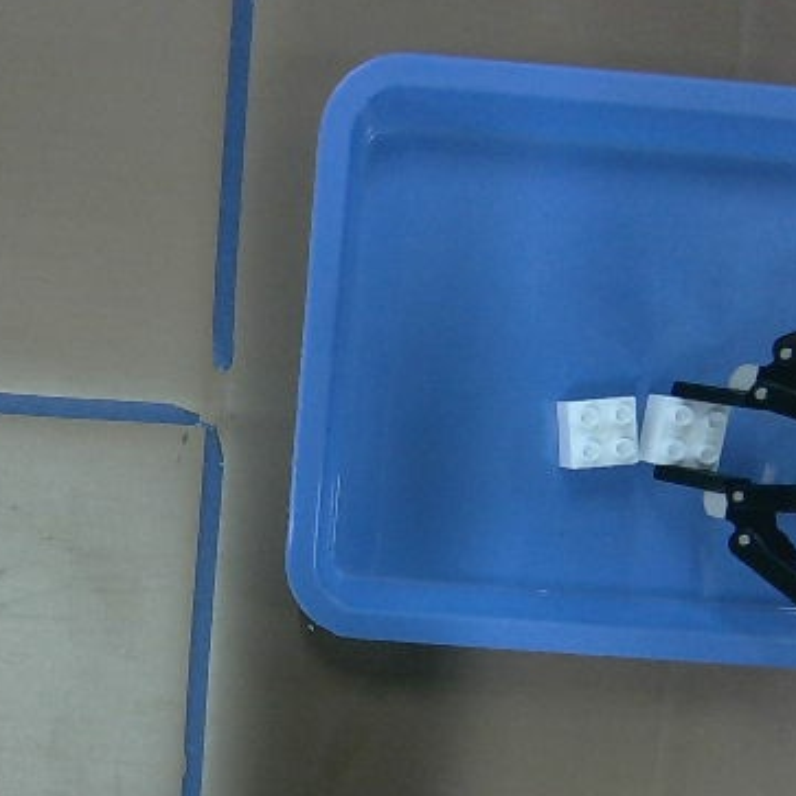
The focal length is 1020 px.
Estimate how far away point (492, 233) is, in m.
0.489
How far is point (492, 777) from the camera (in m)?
0.515
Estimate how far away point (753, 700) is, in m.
0.515
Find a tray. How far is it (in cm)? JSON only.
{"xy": [538, 235], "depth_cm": 49.0}
